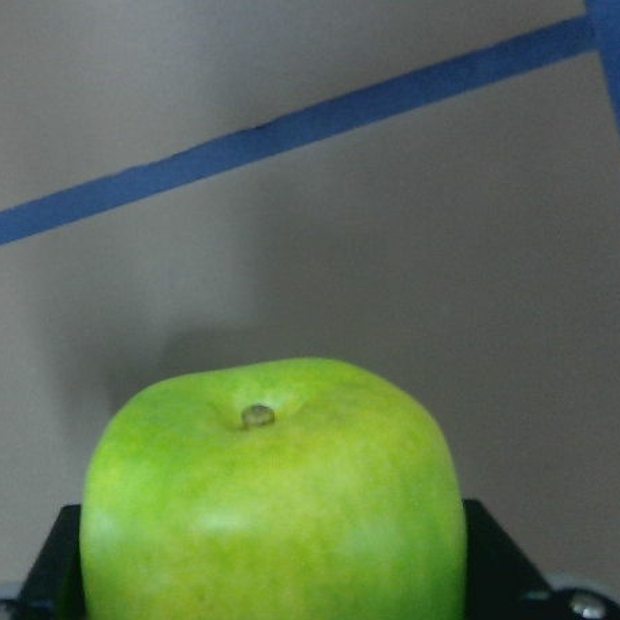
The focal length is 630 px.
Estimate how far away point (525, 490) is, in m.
0.18
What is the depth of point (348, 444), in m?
0.13
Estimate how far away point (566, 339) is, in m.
0.17
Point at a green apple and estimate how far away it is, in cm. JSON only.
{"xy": [283, 489], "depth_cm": 12.1}
